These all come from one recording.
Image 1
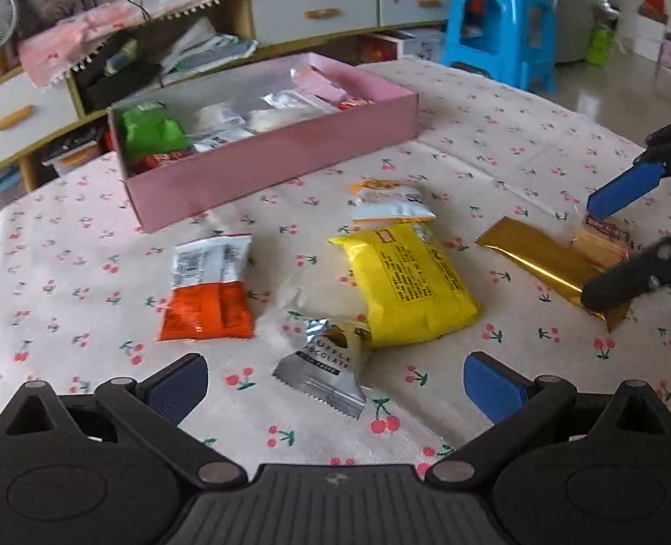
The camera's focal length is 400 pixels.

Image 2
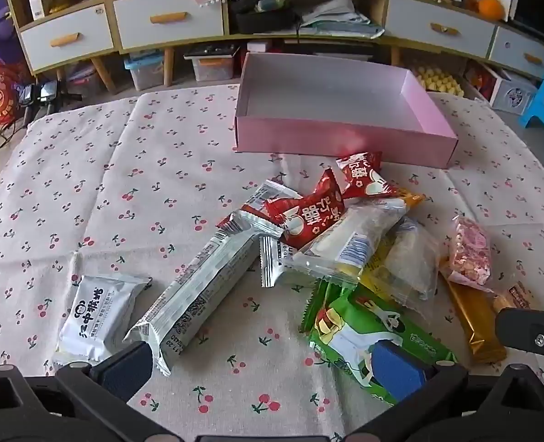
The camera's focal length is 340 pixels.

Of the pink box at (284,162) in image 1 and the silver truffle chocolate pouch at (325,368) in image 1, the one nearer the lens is the silver truffle chocolate pouch.
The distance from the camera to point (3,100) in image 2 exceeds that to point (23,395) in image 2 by 99.3 cm.
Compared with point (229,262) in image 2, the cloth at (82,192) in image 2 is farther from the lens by 9.3 cm.
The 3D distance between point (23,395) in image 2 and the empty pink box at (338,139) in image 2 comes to 34.2 cm.
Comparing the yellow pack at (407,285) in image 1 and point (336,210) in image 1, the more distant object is point (336,210) in image 1.
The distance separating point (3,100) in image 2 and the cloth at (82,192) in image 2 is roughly 128.0 cm.
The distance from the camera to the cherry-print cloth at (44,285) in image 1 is 22.9 cm.
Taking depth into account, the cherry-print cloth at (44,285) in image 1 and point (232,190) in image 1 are 15.7 cm apart.
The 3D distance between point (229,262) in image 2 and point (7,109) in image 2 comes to 147.4 cm.
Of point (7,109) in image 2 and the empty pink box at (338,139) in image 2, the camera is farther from point (7,109) in image 2.
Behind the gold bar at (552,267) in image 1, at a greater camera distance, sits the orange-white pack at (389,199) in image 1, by 3.9 cm.
